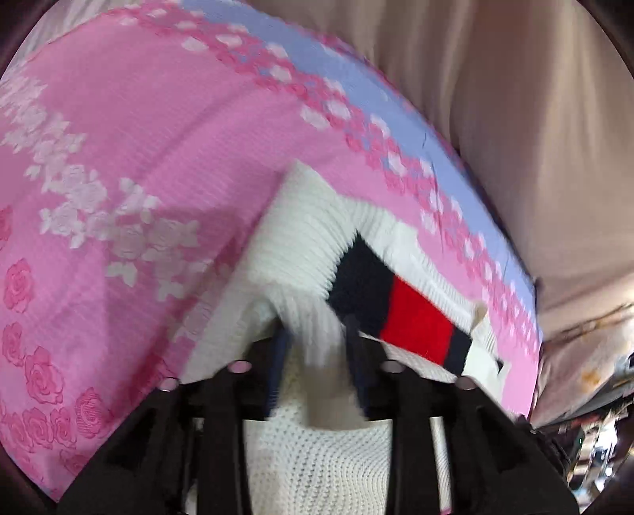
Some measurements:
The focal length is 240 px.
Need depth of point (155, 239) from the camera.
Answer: Roughly 131 millimeters
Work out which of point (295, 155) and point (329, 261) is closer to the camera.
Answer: Point (329, 261)
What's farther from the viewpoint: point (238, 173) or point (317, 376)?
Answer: Point (238, 173)
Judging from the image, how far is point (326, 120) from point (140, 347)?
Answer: Roughly 274 millimeters
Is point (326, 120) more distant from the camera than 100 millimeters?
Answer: Yes
